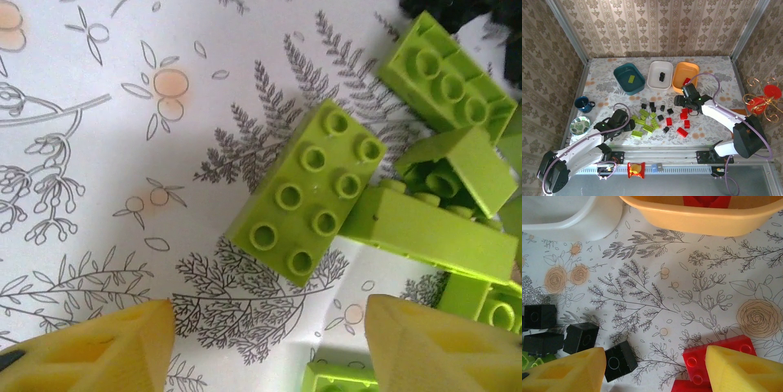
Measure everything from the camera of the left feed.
jaw tips to the double-row green brick at 305,196 forward along the approach axis: 0.03m
pre-approach fingertip alignment for the double-row green brick at 305,196: right 0.01m and up 0.02m
